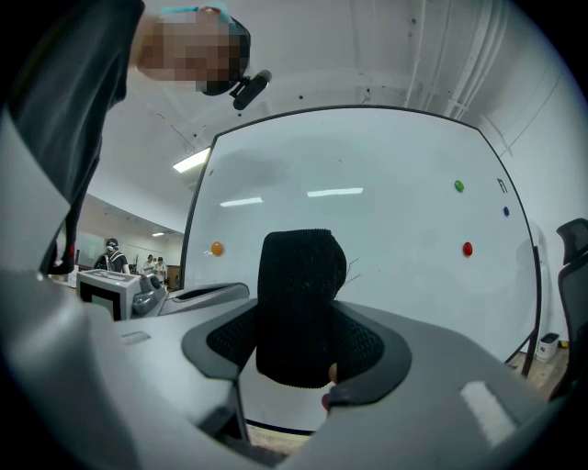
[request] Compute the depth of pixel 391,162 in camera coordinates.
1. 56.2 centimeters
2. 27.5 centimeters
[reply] 2. 27.5 centimeters
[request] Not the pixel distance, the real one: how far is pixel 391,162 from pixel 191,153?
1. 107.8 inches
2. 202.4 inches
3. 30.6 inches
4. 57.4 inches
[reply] 1. 107.8 inches
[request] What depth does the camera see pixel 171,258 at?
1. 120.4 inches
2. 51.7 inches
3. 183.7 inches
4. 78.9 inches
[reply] 1. 120.4 inches
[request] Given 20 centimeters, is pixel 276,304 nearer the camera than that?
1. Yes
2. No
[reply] 1. Yes
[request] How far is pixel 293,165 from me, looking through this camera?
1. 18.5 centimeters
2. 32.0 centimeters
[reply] 2. 32.0 centimeters
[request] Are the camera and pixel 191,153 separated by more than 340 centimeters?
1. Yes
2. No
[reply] 2. No
